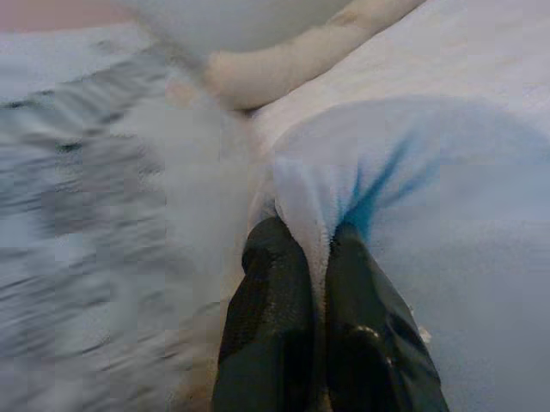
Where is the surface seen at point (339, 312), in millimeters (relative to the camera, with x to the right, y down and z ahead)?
(11, 19, 63)

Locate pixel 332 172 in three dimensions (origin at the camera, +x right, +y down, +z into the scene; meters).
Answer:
(0.013, -0.009, 0.088)

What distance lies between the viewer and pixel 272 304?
0.207 ft

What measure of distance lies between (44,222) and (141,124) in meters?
0.189

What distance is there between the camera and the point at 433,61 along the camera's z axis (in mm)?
702

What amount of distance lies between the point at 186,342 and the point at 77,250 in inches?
3.53

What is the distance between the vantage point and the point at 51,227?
21.6cm

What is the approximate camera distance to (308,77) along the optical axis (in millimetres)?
983

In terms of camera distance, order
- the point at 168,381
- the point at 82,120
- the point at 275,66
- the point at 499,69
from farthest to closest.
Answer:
1. the point at 275,66
2. the point at 499,69
3. the point at 82,120
4. the point at 168,381

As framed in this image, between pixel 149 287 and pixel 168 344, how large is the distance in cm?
4.0

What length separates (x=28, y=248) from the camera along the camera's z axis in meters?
0.198

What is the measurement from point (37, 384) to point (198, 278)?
12.5 centimetres

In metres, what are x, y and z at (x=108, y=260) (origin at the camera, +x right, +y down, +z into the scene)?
(-0.110, 0.035, 0.227)

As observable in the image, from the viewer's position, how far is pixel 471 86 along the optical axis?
0.557 meters

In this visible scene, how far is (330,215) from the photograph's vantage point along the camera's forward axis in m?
0.077

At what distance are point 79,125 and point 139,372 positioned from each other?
22.1 centimetres

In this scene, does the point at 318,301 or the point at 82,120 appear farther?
the point at 82,120

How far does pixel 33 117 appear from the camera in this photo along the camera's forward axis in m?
0.277

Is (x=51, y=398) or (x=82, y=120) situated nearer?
(x=51, y=398)

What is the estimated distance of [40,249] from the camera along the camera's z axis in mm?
202

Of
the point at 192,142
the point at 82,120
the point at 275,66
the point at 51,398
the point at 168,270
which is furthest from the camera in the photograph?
the point at 275,66

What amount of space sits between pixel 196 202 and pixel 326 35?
83.0cm

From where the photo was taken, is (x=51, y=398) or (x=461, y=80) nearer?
(x=51, y=398)
